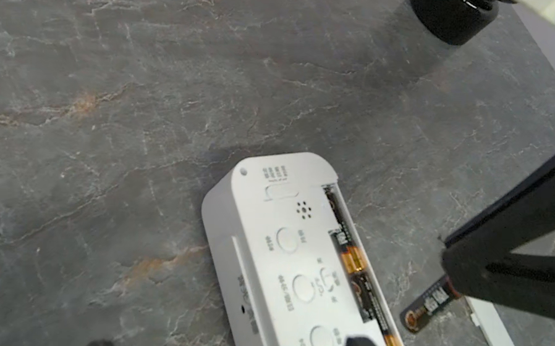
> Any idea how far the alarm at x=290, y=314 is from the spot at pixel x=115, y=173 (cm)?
12.0
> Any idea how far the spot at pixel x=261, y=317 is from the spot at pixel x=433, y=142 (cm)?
28.0
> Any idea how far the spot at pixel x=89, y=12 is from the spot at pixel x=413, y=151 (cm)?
29.3
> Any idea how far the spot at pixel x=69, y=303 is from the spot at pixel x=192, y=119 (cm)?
13.1
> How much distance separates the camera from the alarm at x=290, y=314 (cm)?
20.3
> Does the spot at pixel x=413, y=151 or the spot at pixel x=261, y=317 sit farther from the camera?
spot at pixel x=413, y=151
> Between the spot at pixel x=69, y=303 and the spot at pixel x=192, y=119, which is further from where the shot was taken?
spot at pixel x=192, y=119
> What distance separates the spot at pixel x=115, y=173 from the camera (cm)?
23.2
